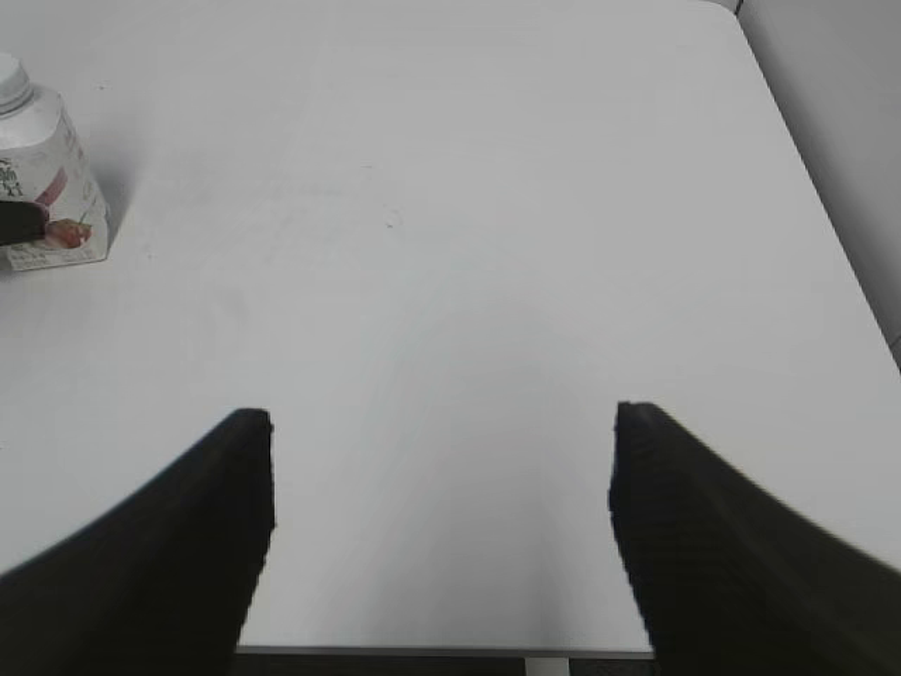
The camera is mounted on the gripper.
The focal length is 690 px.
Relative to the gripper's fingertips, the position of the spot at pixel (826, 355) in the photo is higher.
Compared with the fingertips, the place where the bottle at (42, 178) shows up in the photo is higher.
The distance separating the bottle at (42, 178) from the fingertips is 385 mm.
